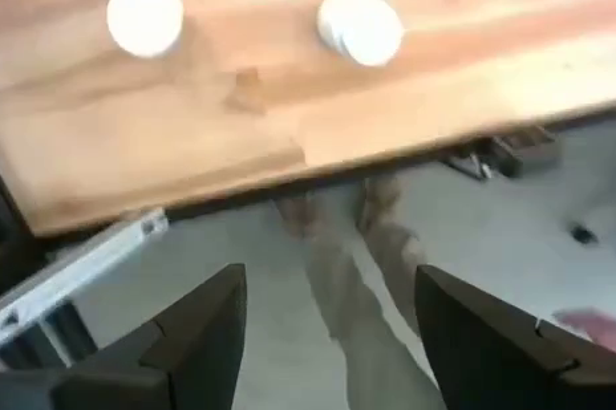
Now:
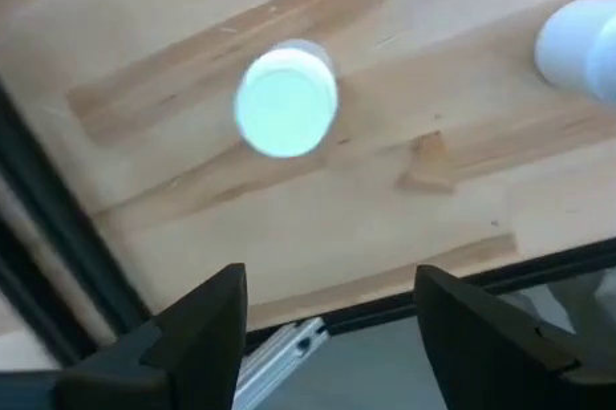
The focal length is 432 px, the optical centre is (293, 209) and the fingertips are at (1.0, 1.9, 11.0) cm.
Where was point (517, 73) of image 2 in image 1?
[307, 33]
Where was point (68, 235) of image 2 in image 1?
out of view
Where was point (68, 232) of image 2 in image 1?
out of view
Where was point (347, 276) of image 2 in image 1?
[183, 174]
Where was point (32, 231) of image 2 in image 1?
out of view
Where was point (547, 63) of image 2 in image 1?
[323, 30]
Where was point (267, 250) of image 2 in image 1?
[122, 147]
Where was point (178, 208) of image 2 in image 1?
[46, 104]
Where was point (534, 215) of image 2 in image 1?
[317, 137]
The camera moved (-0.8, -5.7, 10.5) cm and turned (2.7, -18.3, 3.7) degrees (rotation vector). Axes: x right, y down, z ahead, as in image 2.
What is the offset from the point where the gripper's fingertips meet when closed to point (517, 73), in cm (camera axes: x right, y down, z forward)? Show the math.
Match in image 1: (307, 33)
Lens distortion: small
Without the rotation = (307, 33) rotated by (-2.7, 18.3, -3.7) degrees = (438, 42)
Disparity in x = 438 - 517 = -79 px
Pixels from centre = 438 - 293 = 145 px
Depth = (focal length * move right - pixels from centre * move ahead) / disparity = (432 * (-0.8) - 145 * 10.5) / (-79) = (-345.6 - 1522.5) / (-79) = -1868.1 / (-79) = 23.6 cm
Right of the camera = (x - centre x) * depth / focal length = (517 - 293) * 23.6 / 432 = 12.2 cm
Down from the camera = (y - centre y) * depth / focal length = (73 - 209) * 23.6 / 432 = -7.4 cm
Offset = (right, down, depth) - fingertips = (12.2, -7.4, 23.6) - (1.0, 1.9, 11.0) = (11.2, -9.3, 12.6) cm
Between the fingers? no
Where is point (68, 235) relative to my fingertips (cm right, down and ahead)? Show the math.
Match in image 1: out of view, so can't triangulate
Depth ~ 27.4 cm
Right of the camera = (x - centre x) * depth / focal length = (68 - 293) * 27.4 / 432 = -14.3 cm
Down from the camera = (y - centre y) * depth / focal length = (235 - 209) * 27.4 / 432 = 1.6 cm
Offset = (right, down, depth) - fingertips = (-14.3, 1.6, 27.4) - (1.0, 1.9, 11.0) = (-15.3, -0.3, 16.4) cm
Between the fingers? no
